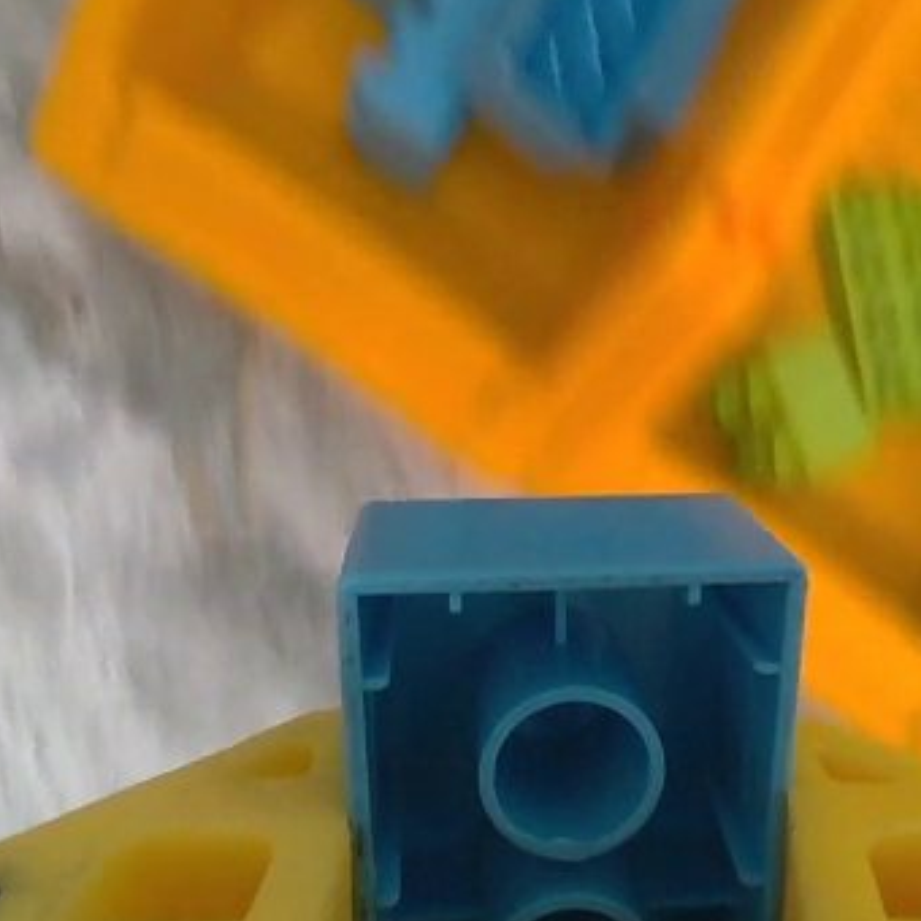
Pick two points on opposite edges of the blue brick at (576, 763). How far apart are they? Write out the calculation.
Real size ≈ 3.0 cm
Opposite edges: (348, 763), (792, 763)
Size in pixels = 792 - 348 = 444 px
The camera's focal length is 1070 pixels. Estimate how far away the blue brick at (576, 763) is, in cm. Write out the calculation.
Depth = focal length · real size / size in pixels = 1070 · 3.0 / 444 = 7.2 cm
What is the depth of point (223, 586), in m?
0.233
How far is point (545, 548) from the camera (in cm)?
7.4
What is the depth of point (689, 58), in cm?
25.0
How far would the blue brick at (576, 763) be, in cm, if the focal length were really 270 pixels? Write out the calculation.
Depth = focal length · real size / size in pixels = 270 · 3.0 / 444 = 1.8 cm
